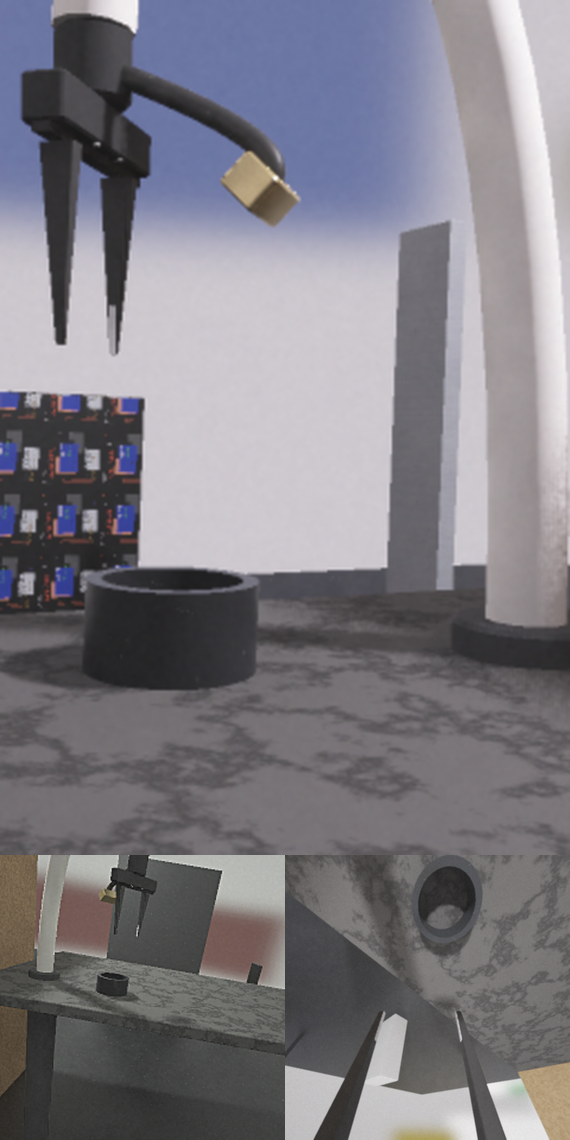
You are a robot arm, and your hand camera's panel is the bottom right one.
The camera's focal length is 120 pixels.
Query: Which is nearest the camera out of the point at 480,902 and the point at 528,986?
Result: the point at 480,902
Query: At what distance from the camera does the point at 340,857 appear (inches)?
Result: ~6.6 in
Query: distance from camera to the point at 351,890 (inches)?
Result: ~7.5 in
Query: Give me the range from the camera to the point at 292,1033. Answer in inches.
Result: ~72.2 in
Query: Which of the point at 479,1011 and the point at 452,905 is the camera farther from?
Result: the point at 479,1011
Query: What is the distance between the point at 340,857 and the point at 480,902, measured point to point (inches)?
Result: ~7.8 in
